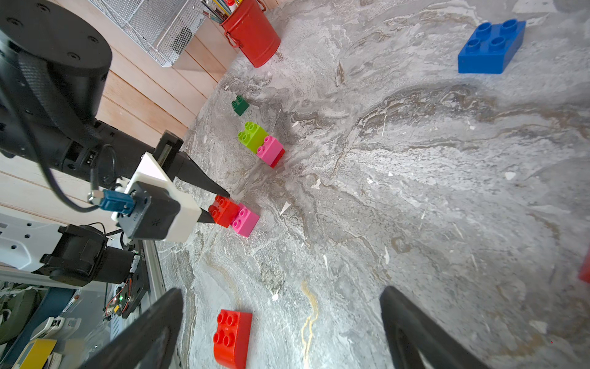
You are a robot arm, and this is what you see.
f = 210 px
From the camera's viewpoint, the farther of the spot at 328,240 and the spot at 120,284 is the spot at 120,284.
The z-distance from the camera to the spot at 379,28 is 30.3 cm.
The nearer to the camera, of the spot at 268,276 and the spot at 357,51, is the spot at 268,276.
